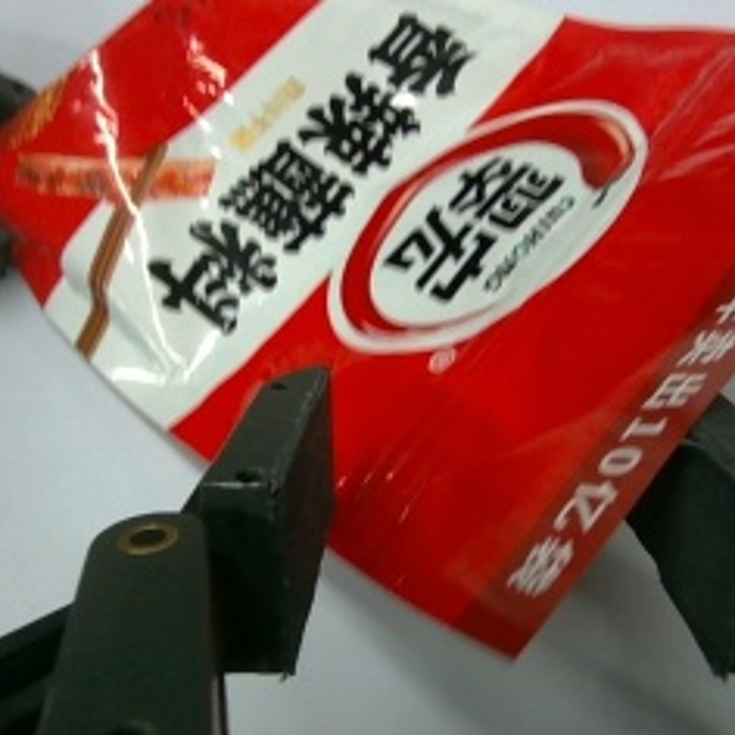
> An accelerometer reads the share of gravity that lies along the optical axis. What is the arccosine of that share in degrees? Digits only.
33
